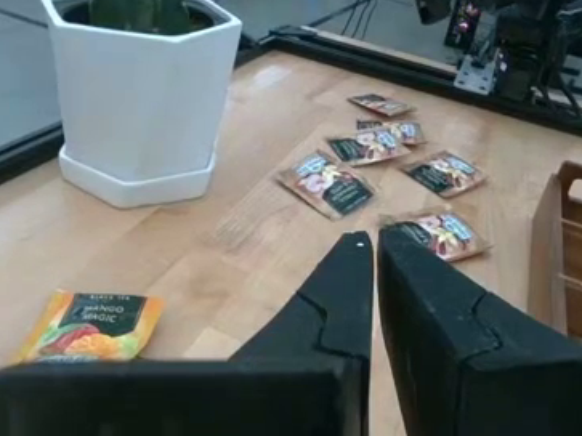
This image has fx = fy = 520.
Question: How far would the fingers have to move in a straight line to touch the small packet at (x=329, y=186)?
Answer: 363 mm

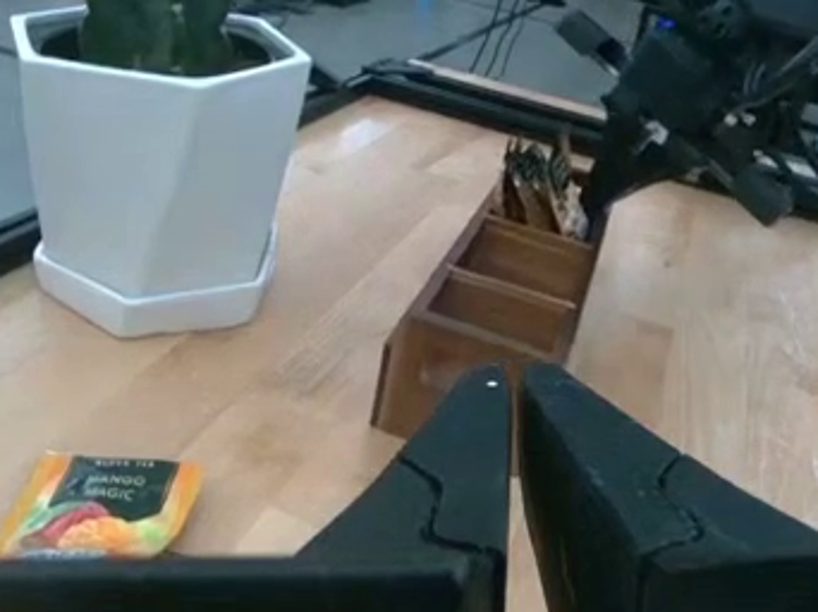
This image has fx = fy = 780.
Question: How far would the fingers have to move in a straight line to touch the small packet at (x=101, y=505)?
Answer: 237 mm

